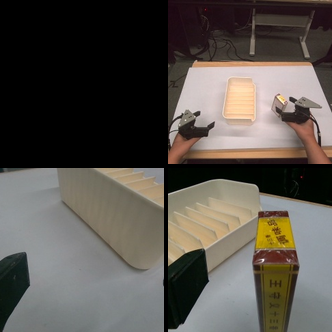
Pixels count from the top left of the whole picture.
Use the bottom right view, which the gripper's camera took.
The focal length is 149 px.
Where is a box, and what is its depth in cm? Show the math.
Pixel: (275, 267)
Endpoints: (253, 271), (298, 271)
Apparent size = 298 − 253 = 45 px
Actual size ≈ 1.9 cm
Distance = focal length × actual size ÷ apparent size = 149 × 1.9 ÷ 45 = 6.3 cm
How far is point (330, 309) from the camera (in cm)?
17.7
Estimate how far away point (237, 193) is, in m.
0.301
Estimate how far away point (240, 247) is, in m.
0.265
